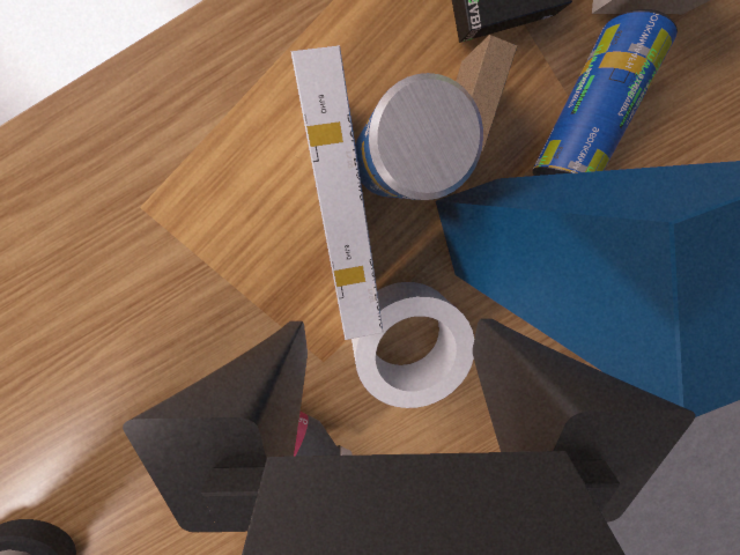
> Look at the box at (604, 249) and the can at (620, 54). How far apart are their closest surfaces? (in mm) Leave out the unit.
24
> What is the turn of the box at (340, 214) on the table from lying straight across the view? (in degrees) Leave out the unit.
81
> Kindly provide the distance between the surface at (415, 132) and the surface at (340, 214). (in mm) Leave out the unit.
65
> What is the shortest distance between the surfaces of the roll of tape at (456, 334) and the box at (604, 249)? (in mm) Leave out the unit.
24
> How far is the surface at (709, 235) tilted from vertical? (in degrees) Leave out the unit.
90
